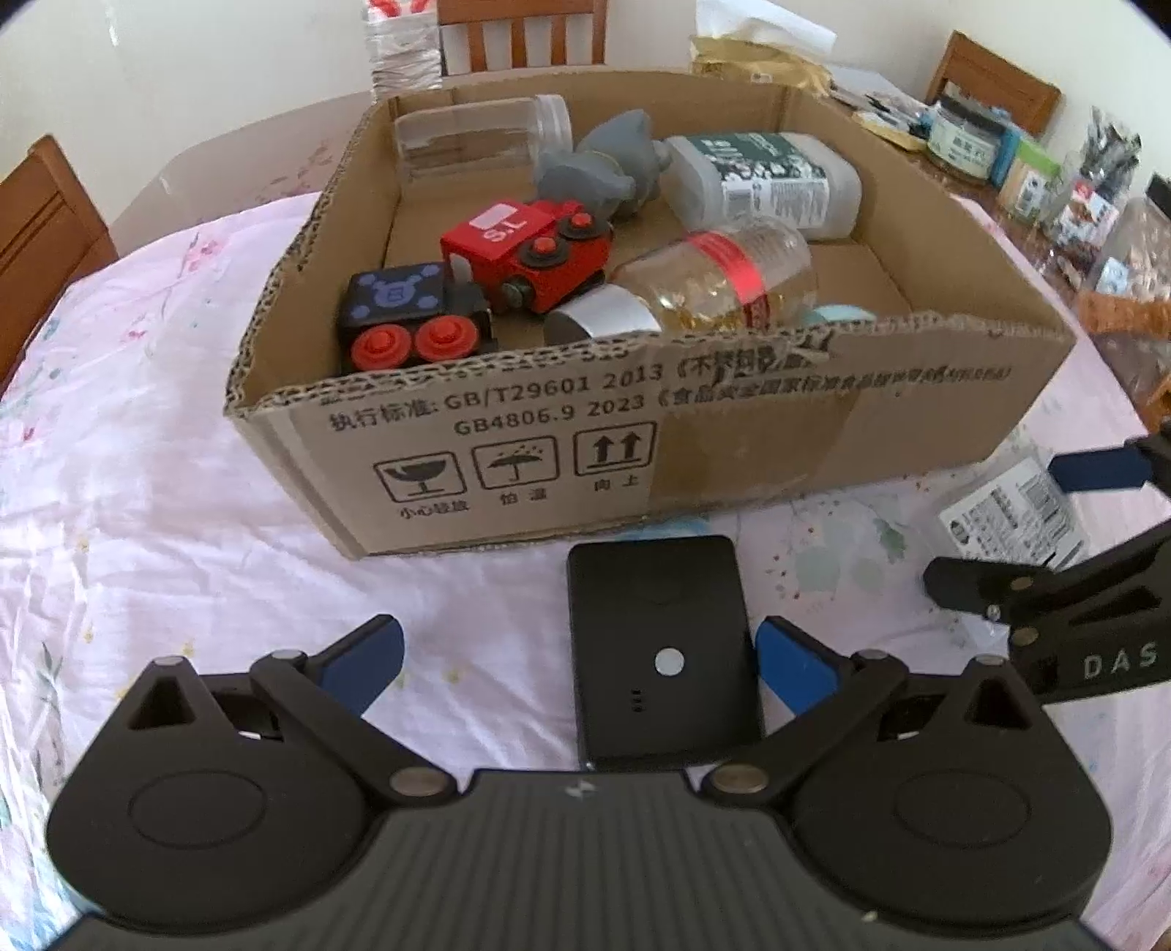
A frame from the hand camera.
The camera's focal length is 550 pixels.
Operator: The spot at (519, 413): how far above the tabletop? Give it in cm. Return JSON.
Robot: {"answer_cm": 6.2}
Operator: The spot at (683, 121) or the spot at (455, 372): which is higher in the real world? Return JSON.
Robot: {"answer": "spot at (455, 372)"}
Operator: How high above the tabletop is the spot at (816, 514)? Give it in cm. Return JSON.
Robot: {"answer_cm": 0.0}
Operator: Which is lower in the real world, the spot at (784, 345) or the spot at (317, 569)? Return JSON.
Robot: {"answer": "spot at (317, 569)"}
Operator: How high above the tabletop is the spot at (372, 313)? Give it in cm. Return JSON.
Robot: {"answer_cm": 4.3}
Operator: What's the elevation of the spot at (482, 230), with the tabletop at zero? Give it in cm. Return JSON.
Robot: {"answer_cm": 4.4}
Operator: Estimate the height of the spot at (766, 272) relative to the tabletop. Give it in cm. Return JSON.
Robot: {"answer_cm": 5.5}
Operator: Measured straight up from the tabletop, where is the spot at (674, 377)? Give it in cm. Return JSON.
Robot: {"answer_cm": 6.7}
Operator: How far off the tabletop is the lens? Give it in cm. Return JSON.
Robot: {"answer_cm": 15.4}
